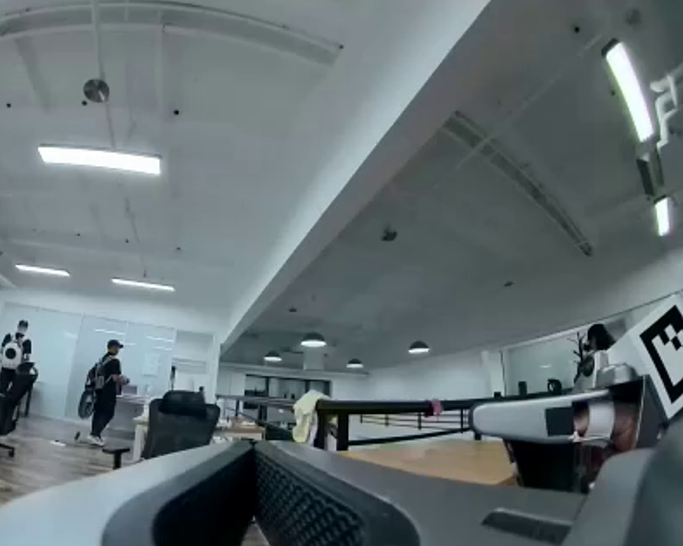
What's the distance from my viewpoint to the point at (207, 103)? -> The point at (207, 103) has a depth from the camera of 223.4 centimeters.
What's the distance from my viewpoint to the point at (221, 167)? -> The point at (221, 167) has a depth from the camera of 301.2 centimeters.
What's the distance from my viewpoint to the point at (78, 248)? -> The point at (78, 248) has a depth from the camera of 362.4 centimeters.
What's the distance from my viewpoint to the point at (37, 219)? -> The point at (37, 219) has a depth from the camera of 273.4 centimeters.
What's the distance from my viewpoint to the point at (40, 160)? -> The point at (40, 160) has a depth from the camera of 195.2 centimeters.
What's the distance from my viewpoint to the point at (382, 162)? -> The point at (382, 162) has a depth from the camera of 141.2 centimeters.
